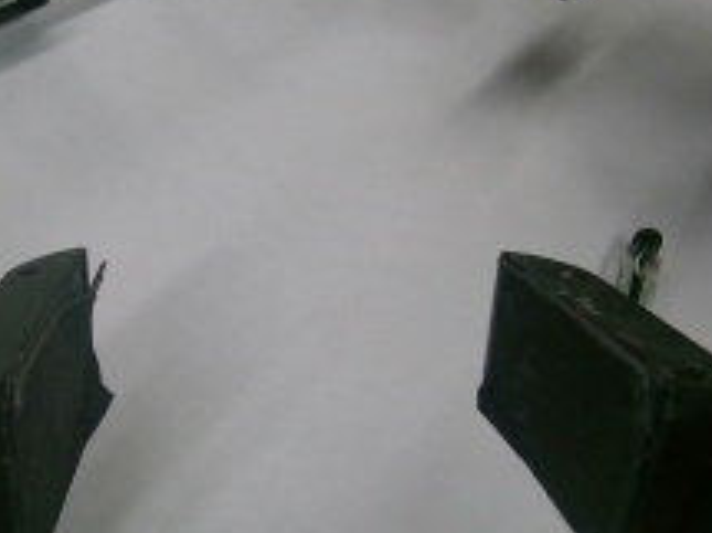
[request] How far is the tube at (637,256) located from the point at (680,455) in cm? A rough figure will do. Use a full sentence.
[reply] distance from the tube at (637,256) to the point at (680,455) is roughly 17 centimeters
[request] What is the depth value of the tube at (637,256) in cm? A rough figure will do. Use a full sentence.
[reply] The photo places the tube at (637,256) at a depth of 23 centimeters.
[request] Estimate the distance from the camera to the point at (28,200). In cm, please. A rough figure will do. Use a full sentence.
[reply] The point at (28,200) lies at roughly 15 centimeters from the camera.
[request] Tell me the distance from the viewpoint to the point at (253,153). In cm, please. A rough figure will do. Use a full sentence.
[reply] Measured from the camera, the point at (253,153) is 19 centimeters away.
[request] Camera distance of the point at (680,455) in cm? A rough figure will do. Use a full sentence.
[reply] The camera's distance to the point at (680,455) comes out to 7 centimeters.
